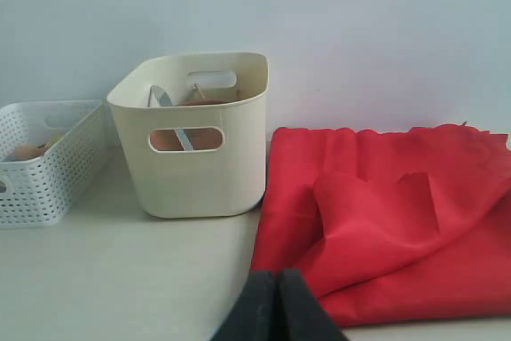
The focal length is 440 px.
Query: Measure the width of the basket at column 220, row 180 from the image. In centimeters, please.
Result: about 15.6cm
